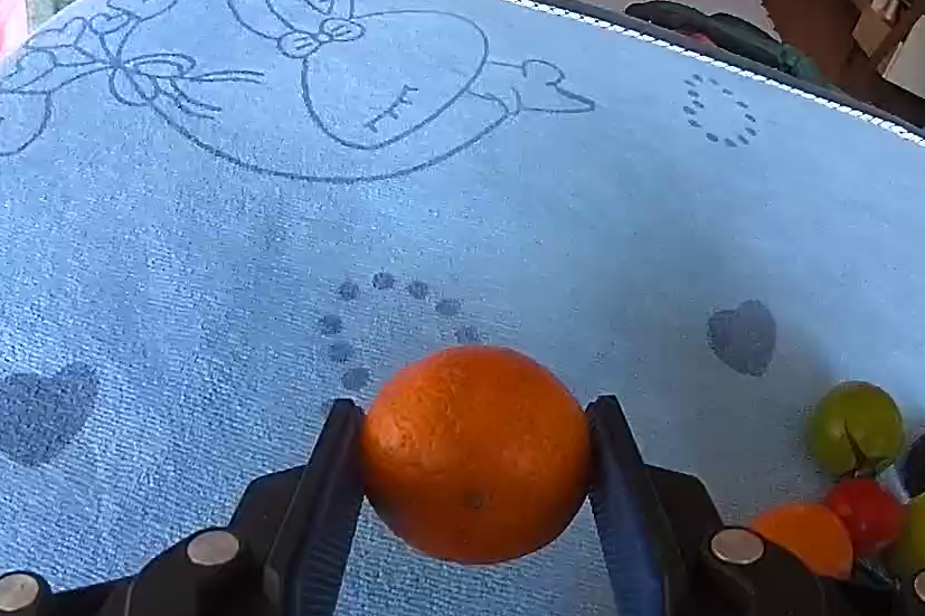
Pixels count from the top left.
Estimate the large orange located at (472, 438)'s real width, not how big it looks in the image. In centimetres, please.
roughly 3.6 centimetres

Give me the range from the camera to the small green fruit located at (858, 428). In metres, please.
0.193 metres or so.

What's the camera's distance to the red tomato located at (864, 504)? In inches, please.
Looks like 7.0 inches.

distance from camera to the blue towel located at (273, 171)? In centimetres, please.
The camera is 24.1 centimetres from the blue towel located at (273, 171).

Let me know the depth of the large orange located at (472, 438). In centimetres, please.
About 10.1 centimetres.

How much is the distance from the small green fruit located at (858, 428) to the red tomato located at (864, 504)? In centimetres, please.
Estimated: 2.6 centimetres.

